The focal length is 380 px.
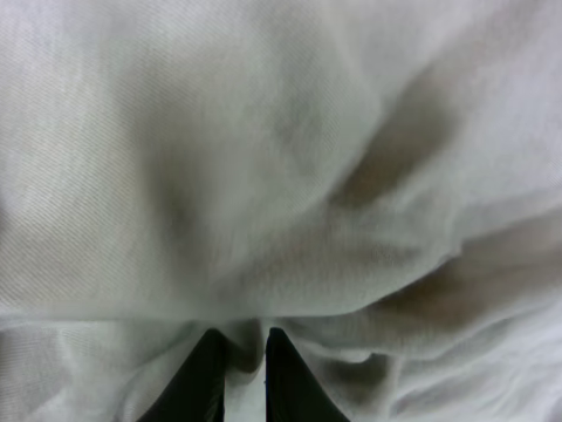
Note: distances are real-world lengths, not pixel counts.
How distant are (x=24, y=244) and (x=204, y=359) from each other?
0.042m

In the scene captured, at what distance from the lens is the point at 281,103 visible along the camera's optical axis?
76 mm

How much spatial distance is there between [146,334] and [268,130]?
5.5cm

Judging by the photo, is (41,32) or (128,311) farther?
(128,311)

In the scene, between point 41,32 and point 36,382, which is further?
point 36,382

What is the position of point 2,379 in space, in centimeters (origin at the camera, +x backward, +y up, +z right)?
(-7.9, -3.8, -6.2)

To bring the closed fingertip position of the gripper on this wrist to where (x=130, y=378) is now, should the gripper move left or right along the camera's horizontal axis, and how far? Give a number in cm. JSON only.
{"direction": "left", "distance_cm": 2.7}

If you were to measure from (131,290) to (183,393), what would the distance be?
2.8 centimetres

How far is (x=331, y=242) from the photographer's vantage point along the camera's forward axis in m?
0.090

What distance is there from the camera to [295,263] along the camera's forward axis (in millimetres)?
89

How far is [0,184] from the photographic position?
0.068 meters

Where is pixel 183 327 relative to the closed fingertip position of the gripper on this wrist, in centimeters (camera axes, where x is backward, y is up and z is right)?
(0.6, 0.6, -1.4)

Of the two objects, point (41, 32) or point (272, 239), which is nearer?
point (41, 32)

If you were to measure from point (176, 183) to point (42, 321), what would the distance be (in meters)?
0.043

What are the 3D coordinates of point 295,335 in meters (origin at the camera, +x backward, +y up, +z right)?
(-0.098, -0.032, 0.004)

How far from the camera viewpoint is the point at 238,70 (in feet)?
0.237

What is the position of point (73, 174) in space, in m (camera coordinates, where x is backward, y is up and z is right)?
(-0.070, 0.007, -0.040)

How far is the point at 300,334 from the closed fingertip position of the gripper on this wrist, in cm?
1.5

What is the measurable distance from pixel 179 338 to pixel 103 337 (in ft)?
0.058

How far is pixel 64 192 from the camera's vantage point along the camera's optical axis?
7.1 cm

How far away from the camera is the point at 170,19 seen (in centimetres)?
6.7

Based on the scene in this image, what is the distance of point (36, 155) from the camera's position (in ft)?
0.222

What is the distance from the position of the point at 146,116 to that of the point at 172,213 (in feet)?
0.066

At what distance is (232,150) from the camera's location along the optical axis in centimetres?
7.7
